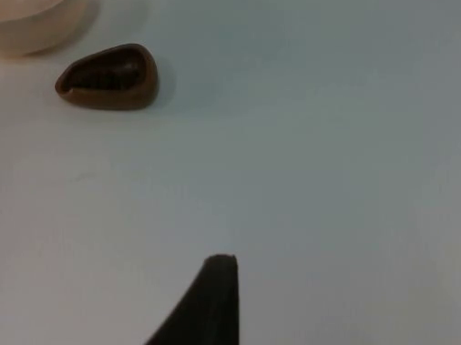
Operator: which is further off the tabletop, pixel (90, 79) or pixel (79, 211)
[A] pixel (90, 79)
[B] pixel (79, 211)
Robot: [A]
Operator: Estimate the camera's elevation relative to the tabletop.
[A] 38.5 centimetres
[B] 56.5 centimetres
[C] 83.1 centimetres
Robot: [A]
